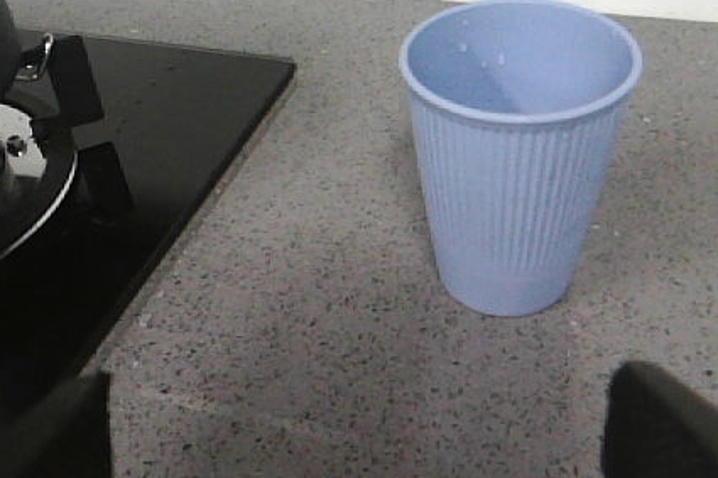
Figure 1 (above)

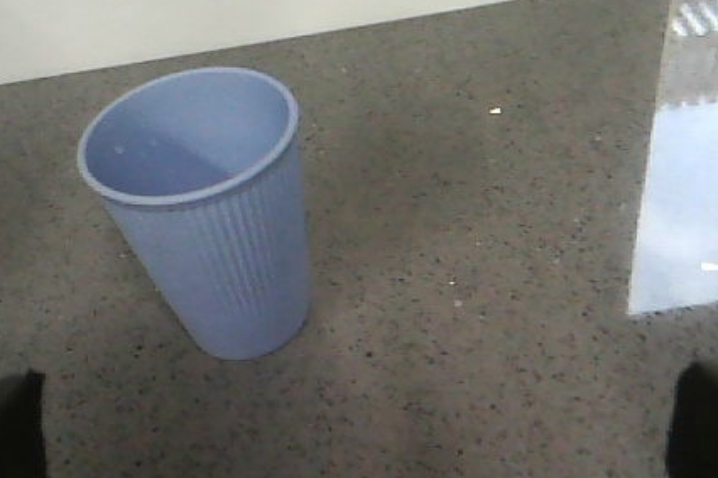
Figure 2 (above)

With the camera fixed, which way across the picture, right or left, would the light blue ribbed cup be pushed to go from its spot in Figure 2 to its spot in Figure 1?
right
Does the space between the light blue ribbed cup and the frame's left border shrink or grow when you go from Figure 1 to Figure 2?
shrink
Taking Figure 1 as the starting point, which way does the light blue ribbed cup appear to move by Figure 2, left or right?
left
